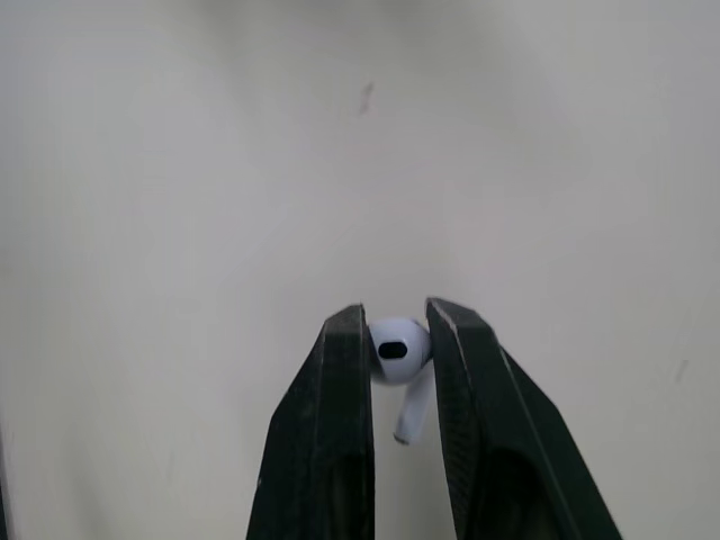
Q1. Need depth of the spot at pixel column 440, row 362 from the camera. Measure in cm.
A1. Close to 8.3 cm.

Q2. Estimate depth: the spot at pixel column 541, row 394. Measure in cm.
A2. 6.8 cm or so.

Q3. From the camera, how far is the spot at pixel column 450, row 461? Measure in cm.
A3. About 7.4 cm from the camera.

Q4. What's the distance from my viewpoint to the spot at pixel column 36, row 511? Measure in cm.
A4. About 14.7 cm.

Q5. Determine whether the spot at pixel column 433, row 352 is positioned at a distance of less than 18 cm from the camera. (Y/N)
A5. Y

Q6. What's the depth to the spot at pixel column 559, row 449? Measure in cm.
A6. 6.2 cm or so.

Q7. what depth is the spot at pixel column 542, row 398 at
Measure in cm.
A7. Around 6.7 cm.

